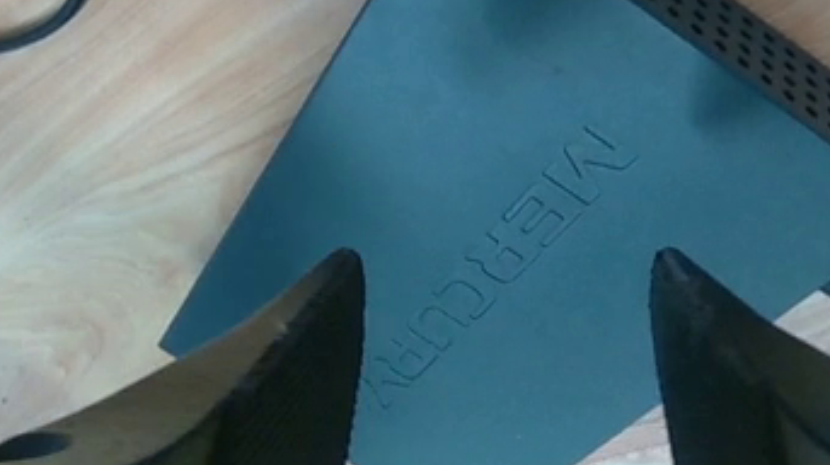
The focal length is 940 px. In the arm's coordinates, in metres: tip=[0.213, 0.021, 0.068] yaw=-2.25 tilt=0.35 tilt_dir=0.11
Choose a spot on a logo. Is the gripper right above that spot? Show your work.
Logo: at (565, 190)
Spot straight below the gripper: (550, 154)
Gap right in the image: about 0.003 m
Gap up in the image: about -0.008 m
Image right, in the arm's axes = (cos(yaw), sin(yaw)) = (cos(-2.25), sin(-2.25)) = (-0.628, -0.778)
Image up, in the arm's axes = (-sin(yaw), cos(yaw)) = (0.778, -0.628)
Move = gap right * image right + gap up * image up = 0.003 * (-0.628, -0.778) + (-0.008) * (0.778, -0.628) = (-0.008, 0.003) m
Goal = tip + move = (0.213, 0.021) + (-0.008, 0.003) = (0.205, 0.024) m
Distance to move = sqrt((-0.008)^2 + 0.003^2) = 0.009 m
Lined up (within 0.02 m)? 0.009 < 0.02, so yes
